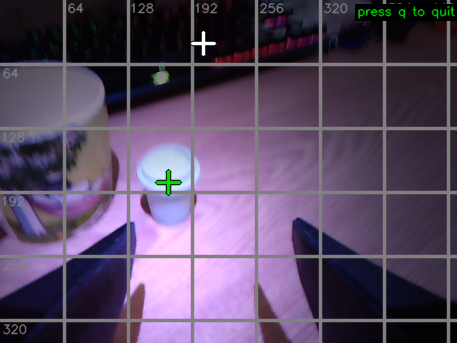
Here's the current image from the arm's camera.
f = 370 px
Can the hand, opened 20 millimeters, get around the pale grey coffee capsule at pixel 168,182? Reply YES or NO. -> NO
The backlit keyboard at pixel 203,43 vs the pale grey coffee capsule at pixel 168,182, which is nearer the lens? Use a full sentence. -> Between the backlit keyboard at pixel 203,43 and the pale grey coffee capsule at pixel 168,182, the one closer to the camera is the pale grey coffee capsule.
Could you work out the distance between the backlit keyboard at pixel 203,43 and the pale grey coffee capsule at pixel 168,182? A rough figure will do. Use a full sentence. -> The actual distance between the backlit keyboard at pixel 203,43 and the pale grey coffee capsule at pixel 168,182 is close to 208 millimeters.
